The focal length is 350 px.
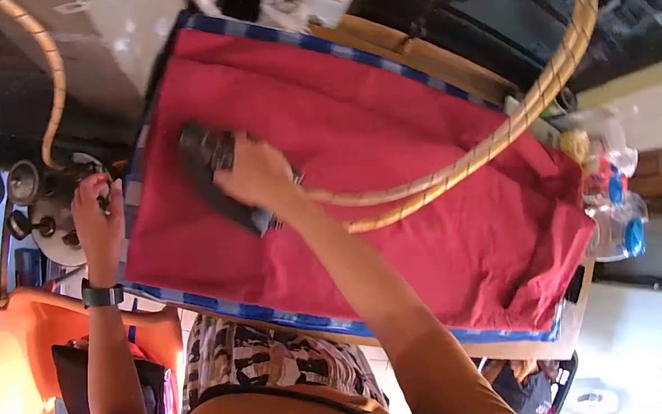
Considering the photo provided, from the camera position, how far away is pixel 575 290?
0.75 m

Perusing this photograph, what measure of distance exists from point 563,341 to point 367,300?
780 mm

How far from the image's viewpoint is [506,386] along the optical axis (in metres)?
0.80

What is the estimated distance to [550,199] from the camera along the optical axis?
64.7 cm

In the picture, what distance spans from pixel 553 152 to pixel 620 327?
1.68 meters

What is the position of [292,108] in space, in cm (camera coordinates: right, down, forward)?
(-6.5, -16.7, 57.2)

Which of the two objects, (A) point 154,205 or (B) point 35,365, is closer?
(A) point 154,205

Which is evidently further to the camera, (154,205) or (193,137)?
(154,205)

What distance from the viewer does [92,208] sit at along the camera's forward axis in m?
0.36

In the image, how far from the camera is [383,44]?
65.8 centimetres

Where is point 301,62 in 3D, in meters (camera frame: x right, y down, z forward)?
(-0.051, -0.259, 0.584)

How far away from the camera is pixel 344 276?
39.1 centimetres

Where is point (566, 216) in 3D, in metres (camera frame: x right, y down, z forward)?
(0.533, 0.015, 0.652)

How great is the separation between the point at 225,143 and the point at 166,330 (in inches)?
23.07

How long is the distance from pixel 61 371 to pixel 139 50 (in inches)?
29.42

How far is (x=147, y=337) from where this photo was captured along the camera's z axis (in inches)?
28.89

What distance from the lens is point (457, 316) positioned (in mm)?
645

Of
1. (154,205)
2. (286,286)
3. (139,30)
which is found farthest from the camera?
(286,286)

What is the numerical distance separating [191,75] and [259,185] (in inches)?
10.64

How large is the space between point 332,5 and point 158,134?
38.5 cm

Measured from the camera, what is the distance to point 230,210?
516 millimetres

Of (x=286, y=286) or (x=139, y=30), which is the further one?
(x=286, y=286)

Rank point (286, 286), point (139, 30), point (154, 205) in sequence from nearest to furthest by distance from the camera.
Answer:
point (139, 30)
point (154, 205)
point (286, 286)
